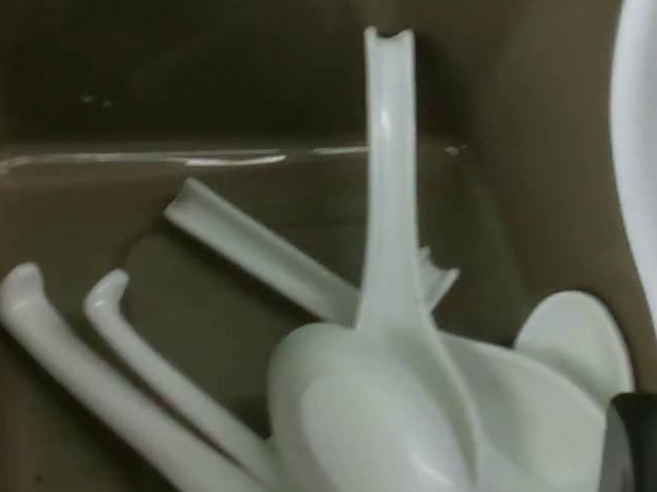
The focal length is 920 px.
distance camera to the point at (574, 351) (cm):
28
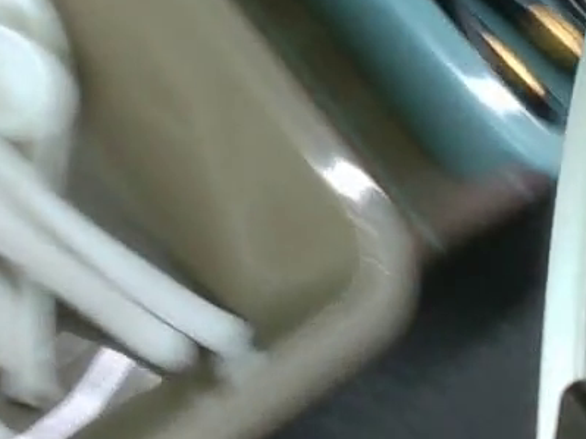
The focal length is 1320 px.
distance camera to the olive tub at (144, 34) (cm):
46
